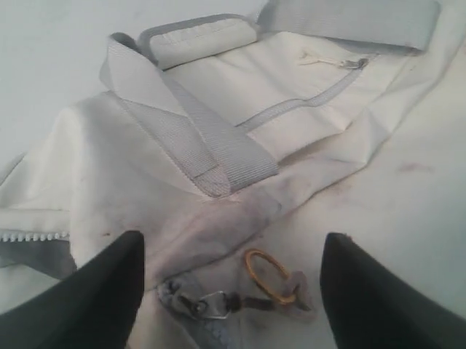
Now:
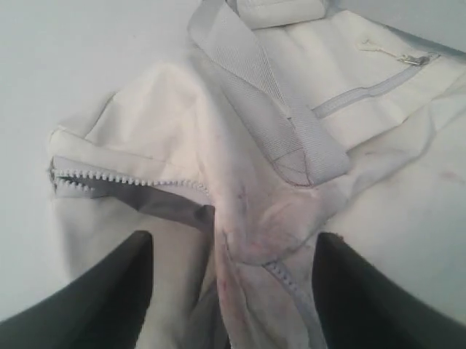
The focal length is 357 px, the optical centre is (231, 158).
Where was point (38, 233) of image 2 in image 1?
out of view
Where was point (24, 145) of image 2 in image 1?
out of view
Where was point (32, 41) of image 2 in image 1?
out of view
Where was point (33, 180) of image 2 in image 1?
out of view
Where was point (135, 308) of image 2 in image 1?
on the gripper
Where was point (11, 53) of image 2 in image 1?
out of view
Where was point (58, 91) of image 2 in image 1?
out of view
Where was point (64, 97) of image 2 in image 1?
out of view
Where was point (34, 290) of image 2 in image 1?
out of view
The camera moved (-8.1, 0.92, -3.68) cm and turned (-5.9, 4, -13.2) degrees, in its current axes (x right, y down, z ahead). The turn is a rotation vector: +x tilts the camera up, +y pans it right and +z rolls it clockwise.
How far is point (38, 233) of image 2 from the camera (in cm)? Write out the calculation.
In image 1: out of view, so can't triangulate
Depth ≈ 25.0 cm
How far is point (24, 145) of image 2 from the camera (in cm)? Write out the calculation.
In image 1: out of view, so can't triangulate
Depth ≈ 25.1 cm
